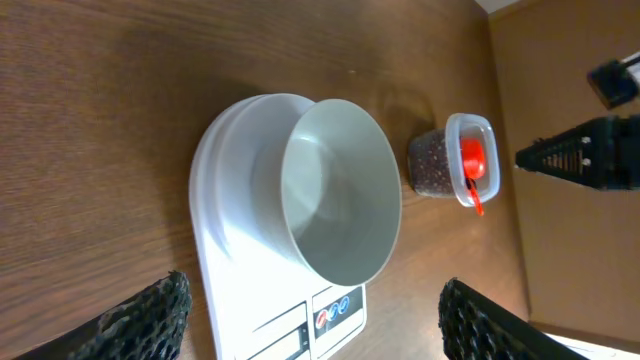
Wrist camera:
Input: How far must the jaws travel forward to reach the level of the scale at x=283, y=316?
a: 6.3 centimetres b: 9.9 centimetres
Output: b
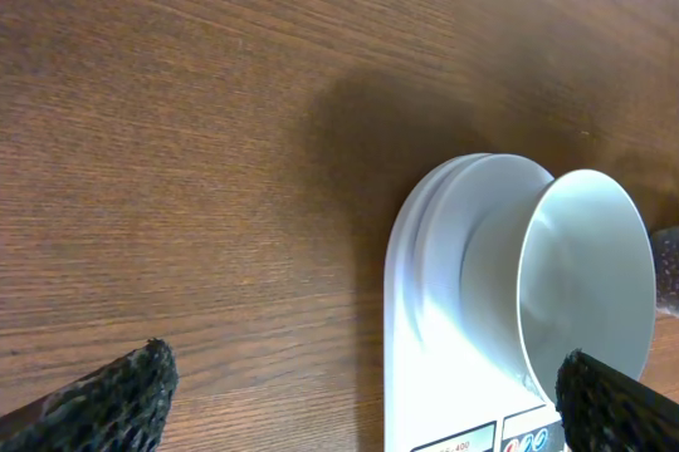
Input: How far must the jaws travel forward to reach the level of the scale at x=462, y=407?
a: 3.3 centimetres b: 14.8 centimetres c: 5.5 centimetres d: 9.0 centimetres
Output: d
